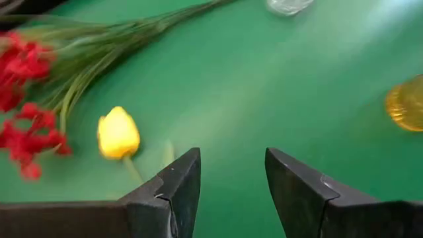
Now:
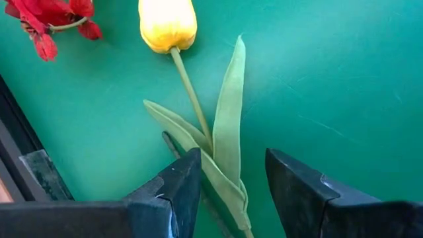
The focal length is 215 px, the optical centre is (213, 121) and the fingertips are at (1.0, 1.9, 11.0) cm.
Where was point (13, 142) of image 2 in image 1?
out of view
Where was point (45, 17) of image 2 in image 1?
[31, 148]
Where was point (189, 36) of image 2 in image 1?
[135, 146]
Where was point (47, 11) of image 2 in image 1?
[33, 144]
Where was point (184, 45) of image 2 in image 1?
[132, 151]
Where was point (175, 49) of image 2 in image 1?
[126, 155]
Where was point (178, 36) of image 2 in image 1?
[128, 147]
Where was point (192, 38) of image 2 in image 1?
[137, 147]
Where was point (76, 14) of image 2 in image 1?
[54, 143]
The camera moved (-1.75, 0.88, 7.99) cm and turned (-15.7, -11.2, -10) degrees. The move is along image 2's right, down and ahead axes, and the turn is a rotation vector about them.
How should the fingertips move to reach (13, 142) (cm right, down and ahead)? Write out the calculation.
In image 1: out of view, so can't triangulate
Estimated depth ≈ 13.4 cm
Right of the camera ≈ -12.7 cm
Down from the camera ≈ 1.4 cm
From the fingertips = (right, down, depth) - fingertips = (-12.7, 1.4, 13.4) - (1.0, 1.9, 11.0) = (-13.7, -0.5, 2.4) cm
Between the fingers? no
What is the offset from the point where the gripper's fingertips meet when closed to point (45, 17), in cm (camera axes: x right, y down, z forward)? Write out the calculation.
In image 1: (31, 148)
Lens distortion: small
With the camera's turn undone = (31, 148) rotated by (15.7, 11.2, 10) degrees = (94, 64)
Disparity in x = 94 - 45 = 49 px
Pixels from centre = 94 - 213 = -119 px
Depth = (focal length · move right - pixels from centre · move ahead) / disparity = (215 · (-1.75) - (-119) · 7.99) / 49 = (-376.25 - (-950.81)) / 49 = 574.56 / 49 = 11.7 cm
Right of the camera ≈ -9.3 cm
Down from the camera ≈ -5.7 cm
From the fingertips = (right, down, depth) - fingertips = (-9.3, -5.7, 11.7) - (1.0, 1.9, 11.0) = (-10.3, -7.6, 0.7) cm
Between the fingers? no
